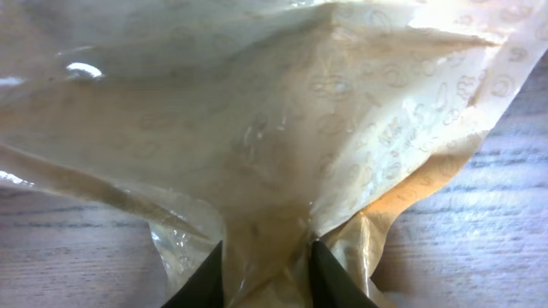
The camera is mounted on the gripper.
**Question:** Tell me the distance from the viewpoint to pixel (510, 202). Answer in cm.
**Answer:** 9.9

**Question:** What's the depth of pixel (41, 219) in this frame in cm?
**Answer:** 12.7

**Question:** Let me know the depth of pixel (413, 81). Answer in cm.
**Answer:** 8.4

**Question:** Let me know the depth of pixel (492, 159). Answer in cm.
**Answer:** 9.4

